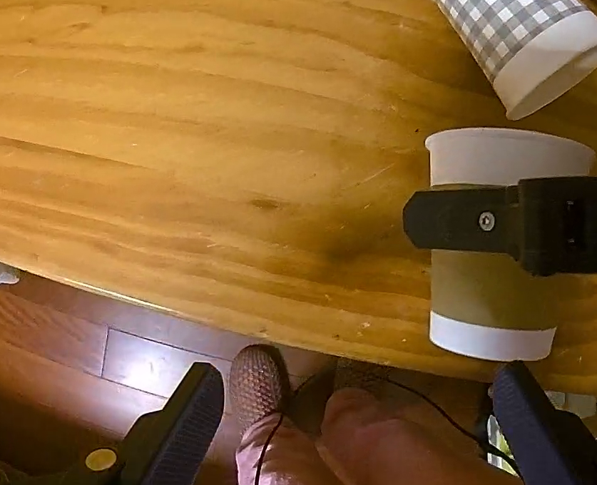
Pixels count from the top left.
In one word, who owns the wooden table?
Unknown

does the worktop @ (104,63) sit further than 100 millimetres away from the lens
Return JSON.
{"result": true}

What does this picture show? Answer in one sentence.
Seen from above, two paper cups are on a wooden table, with black gripper parts in view and a person's legs and feet below the table edge.

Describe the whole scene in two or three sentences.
A wooden table with visible grain fills most of the view, with a brown and white paper cup and a grey checked cup on its right side. Black gripper parts appear at the right and along the bottom. Below the table edge, someone in pinkish trousers and brown textured footwear is on a reddish wooden floor, with a dark cable nearby.

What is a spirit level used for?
Checking whether a surface is level

